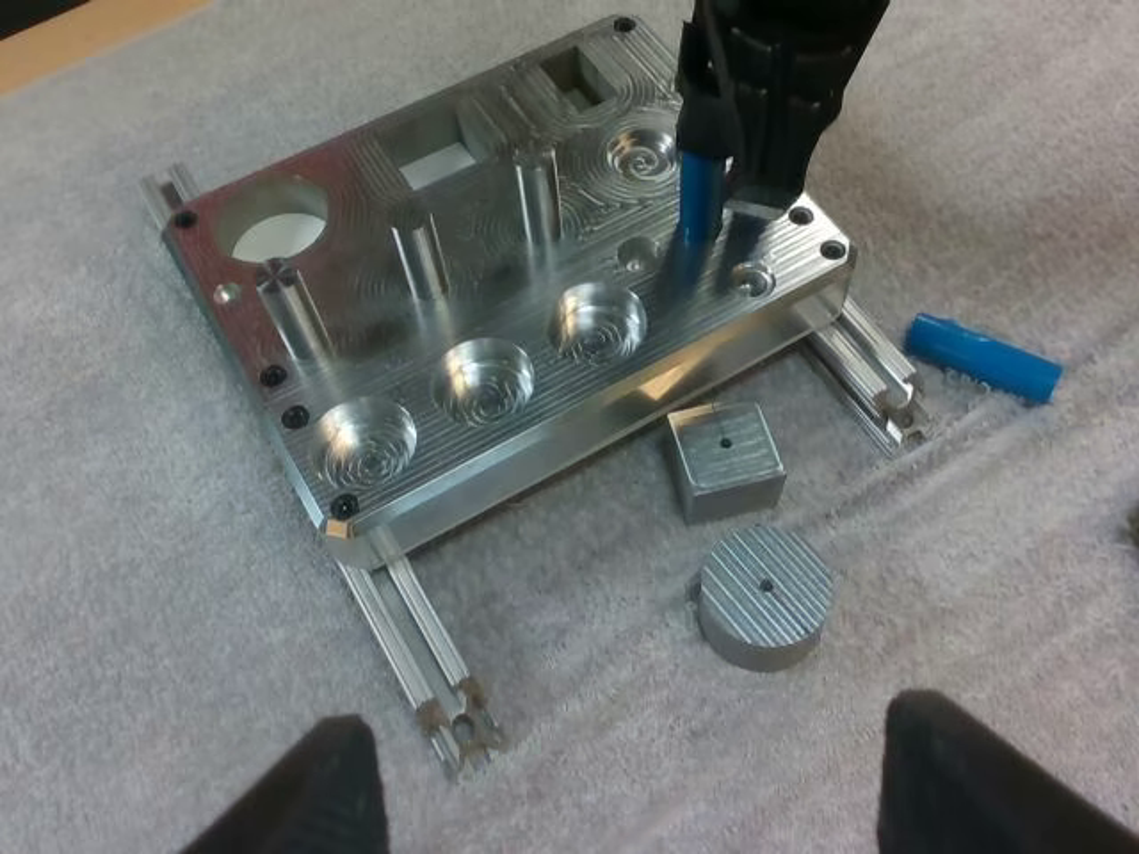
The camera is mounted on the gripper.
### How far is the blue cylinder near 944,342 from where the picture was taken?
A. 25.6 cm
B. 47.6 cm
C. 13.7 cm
B

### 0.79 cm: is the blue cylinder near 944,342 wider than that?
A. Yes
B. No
A

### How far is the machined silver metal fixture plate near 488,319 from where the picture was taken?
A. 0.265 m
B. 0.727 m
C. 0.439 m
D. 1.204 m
C

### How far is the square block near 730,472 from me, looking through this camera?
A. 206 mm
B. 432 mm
B

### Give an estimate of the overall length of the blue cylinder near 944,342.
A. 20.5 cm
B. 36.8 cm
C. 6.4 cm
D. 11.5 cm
C

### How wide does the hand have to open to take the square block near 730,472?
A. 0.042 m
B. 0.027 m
A

